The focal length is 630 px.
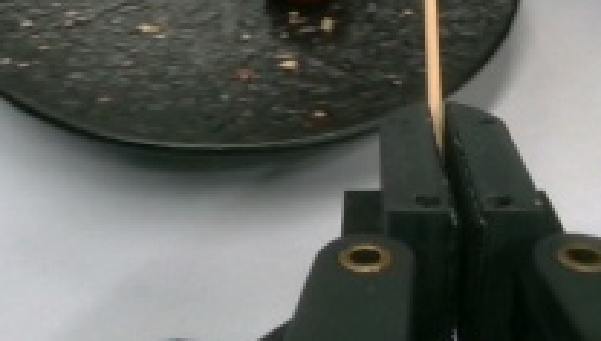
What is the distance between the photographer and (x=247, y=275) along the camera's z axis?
0.580ft

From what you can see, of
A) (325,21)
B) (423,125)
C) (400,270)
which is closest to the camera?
(400,270)

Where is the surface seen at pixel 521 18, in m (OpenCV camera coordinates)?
(0.090, -0.062, 0.244)

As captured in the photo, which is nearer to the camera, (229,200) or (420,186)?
(420,186)

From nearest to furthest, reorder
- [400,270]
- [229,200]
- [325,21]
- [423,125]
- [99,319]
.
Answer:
[400,270] < [423,125] < [99,319] < [229,200] < [325,21]

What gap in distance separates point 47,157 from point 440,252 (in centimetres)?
15.7

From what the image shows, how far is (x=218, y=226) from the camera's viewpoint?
0.612ft

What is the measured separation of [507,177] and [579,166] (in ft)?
0.44

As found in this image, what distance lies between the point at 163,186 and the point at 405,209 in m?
0.13

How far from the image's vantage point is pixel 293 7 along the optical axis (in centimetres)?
23.4

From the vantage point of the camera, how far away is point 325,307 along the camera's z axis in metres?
0.06

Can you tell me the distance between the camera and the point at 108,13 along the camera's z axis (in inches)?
8.94

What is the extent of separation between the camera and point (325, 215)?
187 mm

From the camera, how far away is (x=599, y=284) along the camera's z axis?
6.2 centimetres

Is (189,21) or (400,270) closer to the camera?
(400,270)

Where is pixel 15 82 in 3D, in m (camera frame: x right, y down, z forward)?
(-0.082, -0.026, 0.191)

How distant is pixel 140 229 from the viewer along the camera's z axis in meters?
0.19

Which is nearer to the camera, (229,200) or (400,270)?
(400,270)

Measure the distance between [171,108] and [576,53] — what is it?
0.501 feet

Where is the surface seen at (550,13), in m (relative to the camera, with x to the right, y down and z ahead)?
(0.104, -0.065, 0.246)

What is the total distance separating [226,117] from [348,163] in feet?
0.13

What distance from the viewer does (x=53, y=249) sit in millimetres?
183

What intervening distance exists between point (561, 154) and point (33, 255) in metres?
0.16
